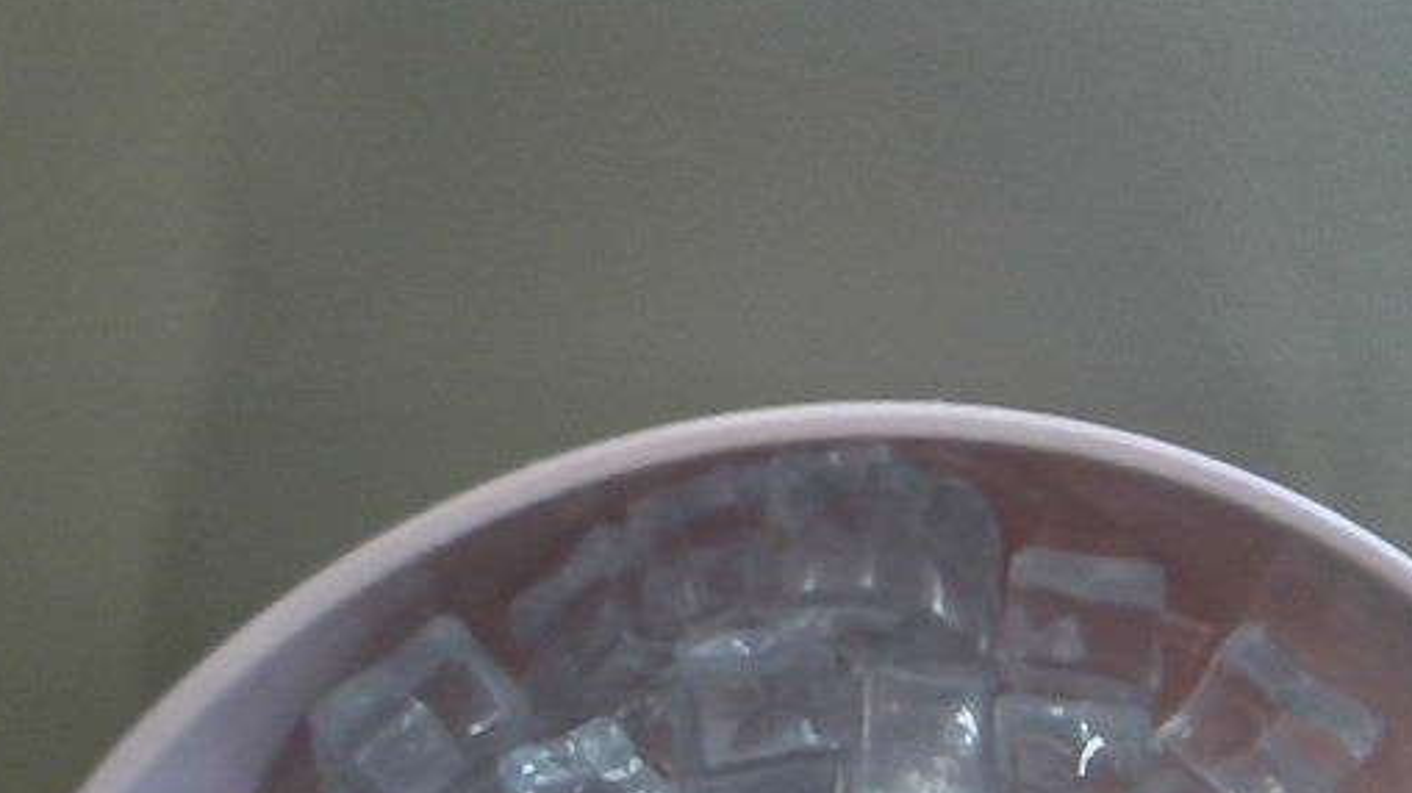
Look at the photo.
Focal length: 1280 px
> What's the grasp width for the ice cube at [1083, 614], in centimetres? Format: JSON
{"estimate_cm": 2.2}
